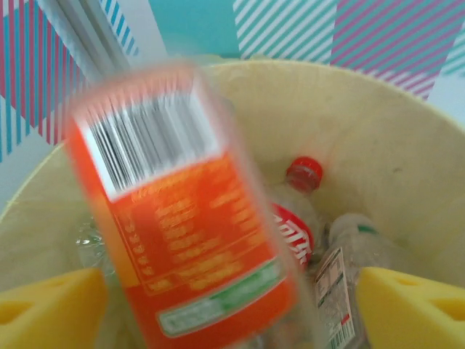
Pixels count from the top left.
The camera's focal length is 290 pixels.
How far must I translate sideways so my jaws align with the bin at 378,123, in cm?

right by 9.7 centimetres

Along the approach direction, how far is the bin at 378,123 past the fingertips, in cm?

11.3 centimetres

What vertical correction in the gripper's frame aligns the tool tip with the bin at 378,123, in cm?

up by 2.1 centimetres

